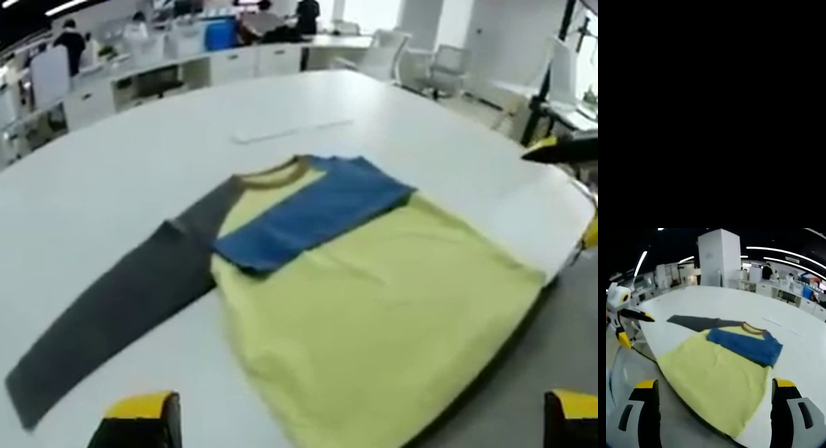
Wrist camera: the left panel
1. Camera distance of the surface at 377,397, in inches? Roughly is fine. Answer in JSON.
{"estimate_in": 9}
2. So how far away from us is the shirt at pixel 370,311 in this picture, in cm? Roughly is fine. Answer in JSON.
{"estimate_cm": 30}
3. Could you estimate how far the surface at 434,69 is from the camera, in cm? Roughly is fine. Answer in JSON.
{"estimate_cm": 322}
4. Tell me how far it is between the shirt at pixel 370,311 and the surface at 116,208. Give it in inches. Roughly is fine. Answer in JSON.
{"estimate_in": 17}
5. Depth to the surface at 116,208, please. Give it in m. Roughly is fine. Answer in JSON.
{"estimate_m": 0.46}
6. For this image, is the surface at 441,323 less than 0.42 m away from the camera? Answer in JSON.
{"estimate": true}
